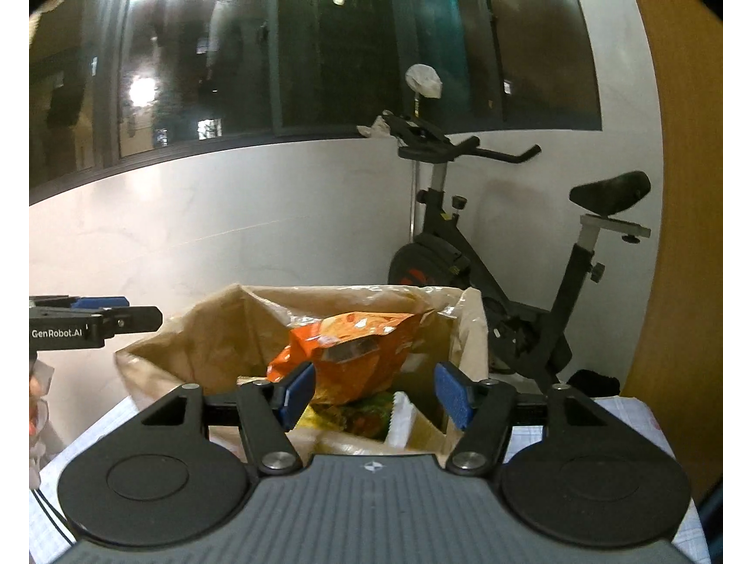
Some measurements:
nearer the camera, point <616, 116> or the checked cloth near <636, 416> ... The checked cloth near <636, 416>.
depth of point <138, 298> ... 92.0 cm.
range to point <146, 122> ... 92.2 cm.
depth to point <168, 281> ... 98.4 cm.
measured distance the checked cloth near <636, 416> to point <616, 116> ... 90.4 cm.
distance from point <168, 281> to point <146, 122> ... 65.8 cm.
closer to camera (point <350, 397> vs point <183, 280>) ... Point <350, 397>.
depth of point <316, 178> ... 124.2 cm.
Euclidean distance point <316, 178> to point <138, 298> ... 83.0 cm.
